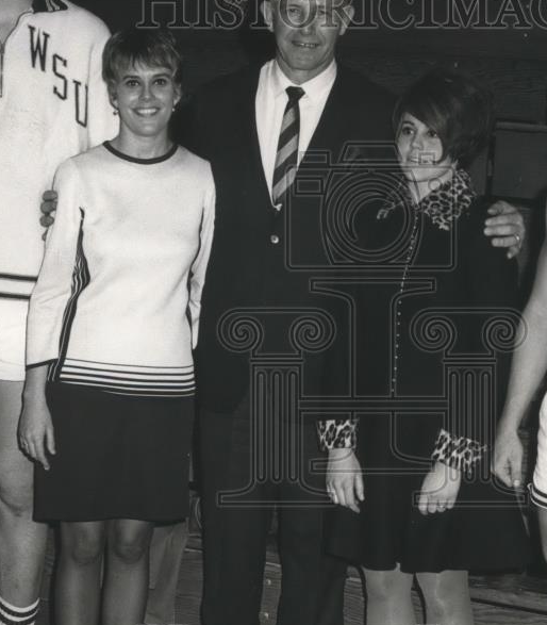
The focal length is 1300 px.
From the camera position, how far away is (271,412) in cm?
276

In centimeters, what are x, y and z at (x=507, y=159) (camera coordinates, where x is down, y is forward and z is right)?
(-38, 325, 59)

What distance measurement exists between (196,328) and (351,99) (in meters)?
0.58

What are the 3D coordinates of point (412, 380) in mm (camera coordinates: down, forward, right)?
(138, 2611, 281)

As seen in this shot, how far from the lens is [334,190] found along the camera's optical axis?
8.80 ft

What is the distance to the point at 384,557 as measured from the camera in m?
2.62

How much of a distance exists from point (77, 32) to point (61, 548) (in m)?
1.10

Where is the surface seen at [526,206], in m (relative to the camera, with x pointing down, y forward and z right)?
(-0.27, 3.28, 0.64)

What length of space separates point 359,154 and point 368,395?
0.49m

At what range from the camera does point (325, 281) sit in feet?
8.82

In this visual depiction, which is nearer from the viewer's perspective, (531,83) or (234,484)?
(234,484)

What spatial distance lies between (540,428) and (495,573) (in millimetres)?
597

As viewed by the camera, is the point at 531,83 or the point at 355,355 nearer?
the point at 355,355

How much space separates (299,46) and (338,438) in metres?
0.81

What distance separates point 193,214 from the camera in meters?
2.69

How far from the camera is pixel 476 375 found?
2617 millimetres

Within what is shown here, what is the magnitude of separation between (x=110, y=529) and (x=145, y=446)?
0.21 meters

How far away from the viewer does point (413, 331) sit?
259cm

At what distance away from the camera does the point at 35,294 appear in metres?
2.69

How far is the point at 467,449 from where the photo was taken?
2578 millimetres
